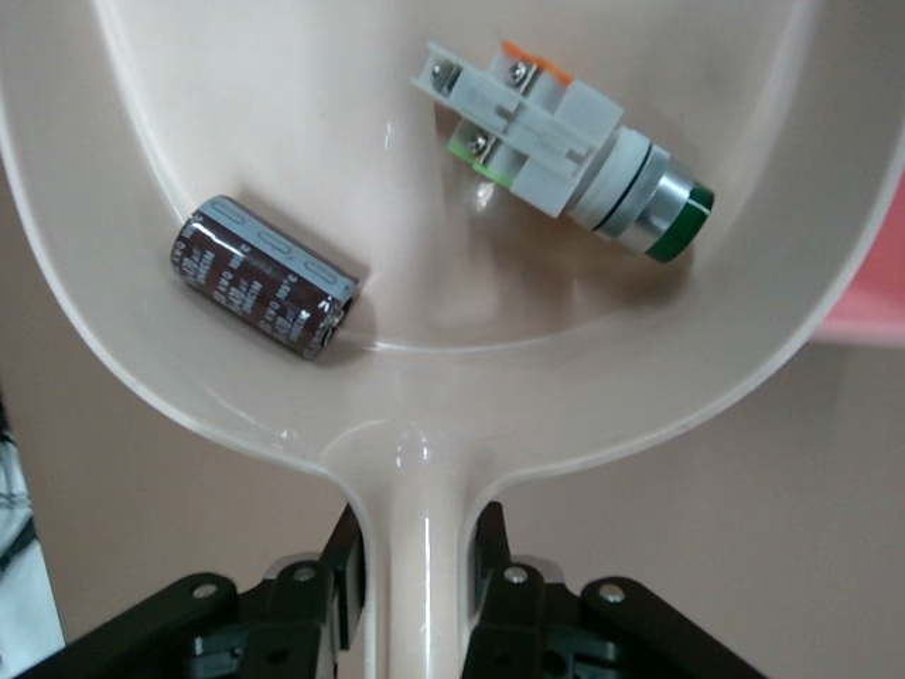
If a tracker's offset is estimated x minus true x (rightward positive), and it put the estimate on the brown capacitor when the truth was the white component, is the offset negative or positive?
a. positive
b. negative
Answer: b
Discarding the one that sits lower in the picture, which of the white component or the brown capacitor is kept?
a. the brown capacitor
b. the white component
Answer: b
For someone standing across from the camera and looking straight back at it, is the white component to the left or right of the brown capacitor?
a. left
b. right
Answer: a
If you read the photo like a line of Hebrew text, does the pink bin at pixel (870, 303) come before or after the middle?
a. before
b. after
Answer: a
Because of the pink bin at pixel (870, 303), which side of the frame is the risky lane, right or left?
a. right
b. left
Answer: a
